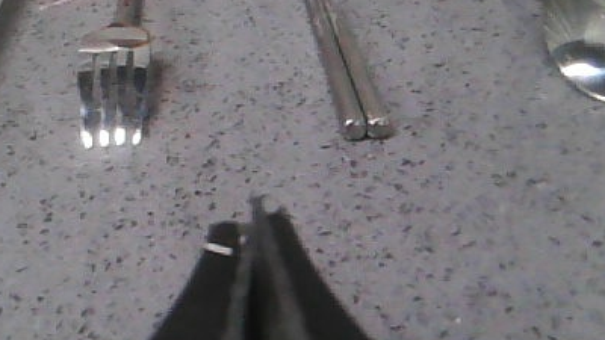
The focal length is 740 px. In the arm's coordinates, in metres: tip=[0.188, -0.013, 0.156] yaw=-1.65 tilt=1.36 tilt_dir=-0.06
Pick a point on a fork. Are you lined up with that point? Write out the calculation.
Fork: at (118, 52)
Going straight down, the gripper lands: below the picture
Error right in the picture ~ -0.046 m
Error up in the picture ~ 0.125 m
Picture right, in the arm's axes = (cos(yaw), sin(yaw)) = (cos(-1.65), sin(-1.65)) = (-0.079, -0.997)
Picture up, in the arm's axes = (-sin(yaw), cos(yaw)) = (0.997, -0.079)
Move = error right * picture right + error up * picture up = -0.046 * (-0.079, -0.997) + 0.125 * (0.997, -0.079) = (0.128, 0.036) m
Target = tip + move = (0.188, -0.013) + (0.128, 0.036) = (0.316, 0.023) m
Length of the move = sqrt(0.128**2 + 0.036**2) = 0.133 m
Lined up (within 0.02 m)? 0.133 >= 0.02, so no
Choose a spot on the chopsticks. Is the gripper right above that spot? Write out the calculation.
Chopsticks: at (333, 30)
Going straight down, the gripper lands: below the picture
Error right in the picture ~ 0.026 m
Error up in the picture ~ 0.154 m
Picture right, in the arm's axes = (cos(yaw), sin(yaw)) = (cos(-1.65), sin(-1.65)) = (-0.079, -0.997)
Picture up, in the arm's axes = (-sin(yaw), cos(yaw)) = (0.997, -0.079)
Move = error right * picture right + error up * picture up = 0.026 * (-0.079, -0.997) + 0.154 * (0.997, -0.079) = (0.151, -0.038) m
Target = tip + move = (0.188, -0.013) + (0.151, -0.038) = (0.339, -0.051) m
Length of the move = sqrt(0.151**2 + (-0.038)**2) = 0.156 m
Lined up (within 0.02 m)? 0.156 >= 0.02, so no
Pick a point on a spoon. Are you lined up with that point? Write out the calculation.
Spoon: at (564, 9)
Going straight down, the gripper lands: below the picture
Error right in the picture ~ 0.110 m
Error up in the picture ~ 0.160 m
Picture right, in the arm's axes = (cos(yaw), sin(yaw)) = (cos(-1.65), sin(-1.65)) = (-0.079, -0.997)
Picture up, in the arm's axes = (-sin(yaw), cos(yaw)) = (0.997, -0.079)
Move = error right * picture right + error up * picture up = 0.110 * (-0.079, -0.997) + 0.160 * (0.997, -0.079) = (0.151, -0.122) m
Target = tip + move = (0.188, -0.013) + (0.151, -0.122) = (0.339, -0.135) m
Length of the move = sqrt(0.151**2 + (-0.122)**2) = 0.194 m
Lined up (within 0.02 m)? 0.194 >= 0.02, so no
